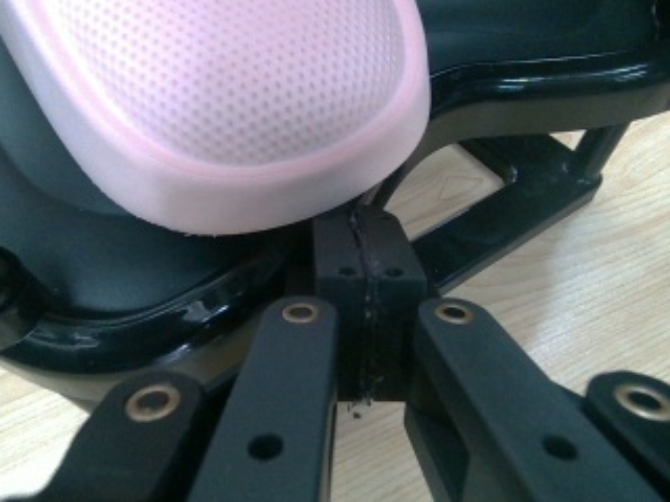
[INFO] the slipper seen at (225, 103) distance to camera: 3 in.
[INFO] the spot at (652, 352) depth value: 8 in.
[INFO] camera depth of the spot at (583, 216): 10 in.
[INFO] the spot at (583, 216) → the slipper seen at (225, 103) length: 9 in.
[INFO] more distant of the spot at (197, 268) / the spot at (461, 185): The spot at (461, 185).
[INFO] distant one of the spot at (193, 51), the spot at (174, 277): The spot at (174, 277).
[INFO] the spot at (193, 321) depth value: 4 in.
